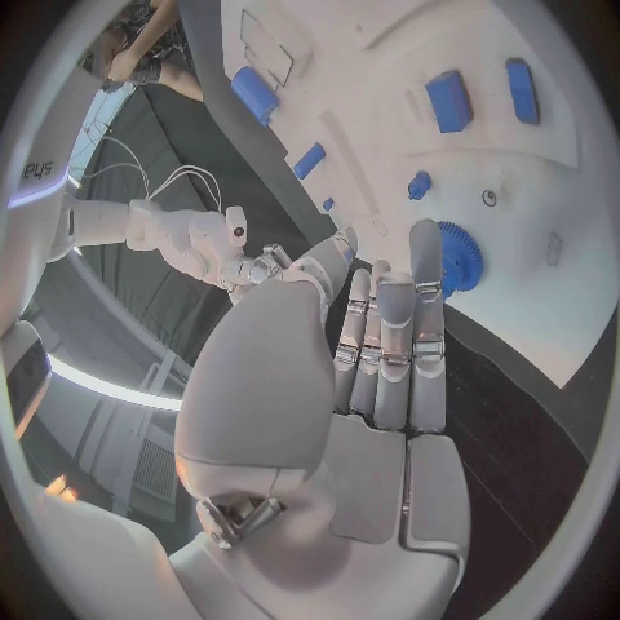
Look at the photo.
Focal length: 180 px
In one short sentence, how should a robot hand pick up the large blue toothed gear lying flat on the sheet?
Grip it gently by opposite sides of its outer rim and lift it straight up.
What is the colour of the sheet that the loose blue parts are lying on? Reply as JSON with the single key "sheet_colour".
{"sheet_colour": "white"}
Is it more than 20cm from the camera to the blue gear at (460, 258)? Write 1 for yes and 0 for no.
0
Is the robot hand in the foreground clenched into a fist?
No, its fingers are extended.
